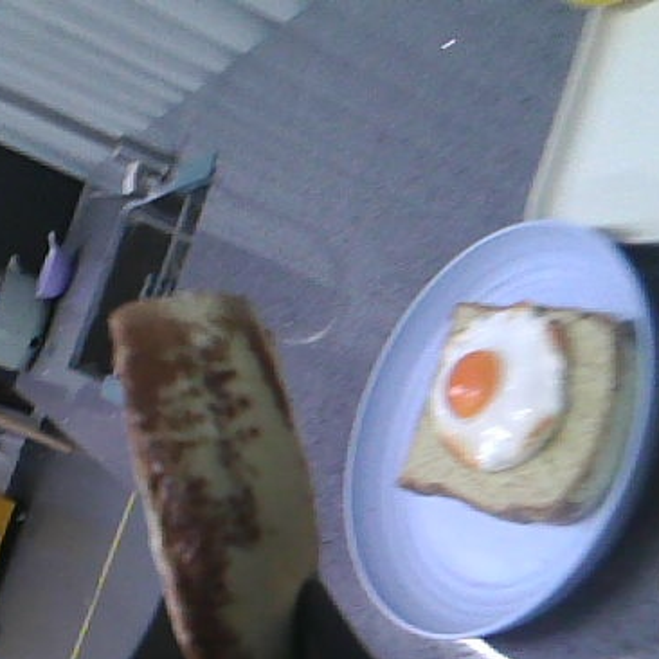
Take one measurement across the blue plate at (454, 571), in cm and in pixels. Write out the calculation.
True size ≈ 21.1 cm
Opposite edges: (423, 635), (586, 228)
Size in the image = √((586 - 423)² + (635 - 228)²) = 438 px
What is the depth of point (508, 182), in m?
0.557
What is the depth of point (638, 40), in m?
0.478
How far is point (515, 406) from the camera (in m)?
0.421
